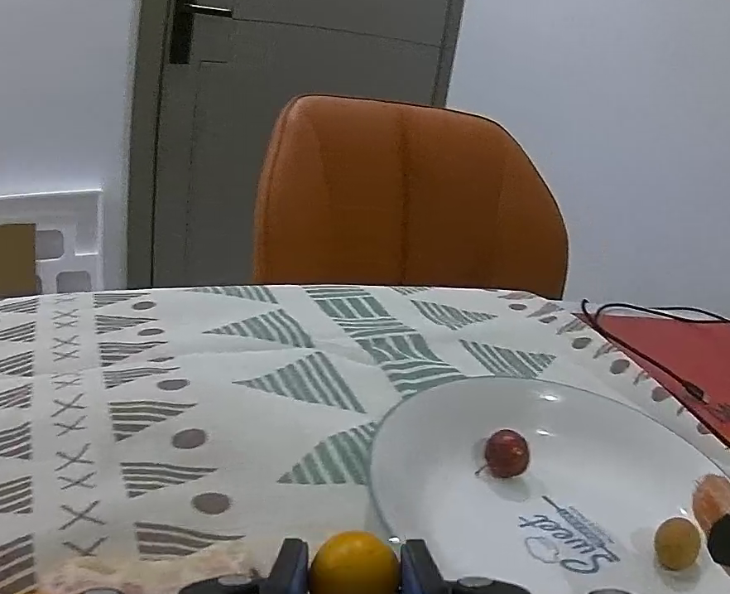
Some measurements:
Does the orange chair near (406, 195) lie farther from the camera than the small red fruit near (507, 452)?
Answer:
yes
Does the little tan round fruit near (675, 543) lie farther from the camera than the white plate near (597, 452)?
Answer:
no
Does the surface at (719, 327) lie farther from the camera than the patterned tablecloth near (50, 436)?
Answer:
yes
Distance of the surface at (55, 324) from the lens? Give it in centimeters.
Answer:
approx. 41.7 cm
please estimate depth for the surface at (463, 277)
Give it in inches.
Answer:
approx. 34.8 in
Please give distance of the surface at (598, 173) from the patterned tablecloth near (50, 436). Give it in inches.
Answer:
approx. 46.7 in
